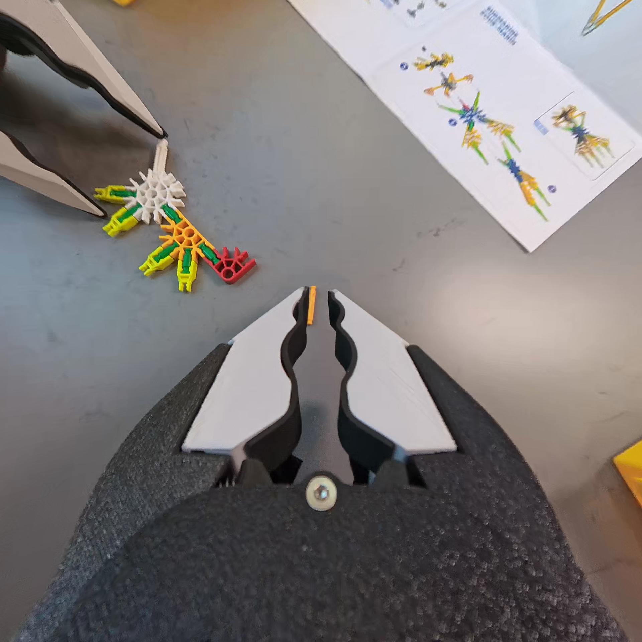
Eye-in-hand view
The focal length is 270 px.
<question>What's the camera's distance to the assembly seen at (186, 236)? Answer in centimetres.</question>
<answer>17.5cm</answer>
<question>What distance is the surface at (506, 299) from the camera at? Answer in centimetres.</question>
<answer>18.5cm</answer>
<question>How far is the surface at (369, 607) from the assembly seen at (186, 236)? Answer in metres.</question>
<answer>0.191m</answer>
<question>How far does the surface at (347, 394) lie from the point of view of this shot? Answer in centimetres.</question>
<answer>7.7cm</answer>
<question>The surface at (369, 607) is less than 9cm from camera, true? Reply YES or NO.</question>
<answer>YES</answer>
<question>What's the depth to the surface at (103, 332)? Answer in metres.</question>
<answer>0.167m</answer>
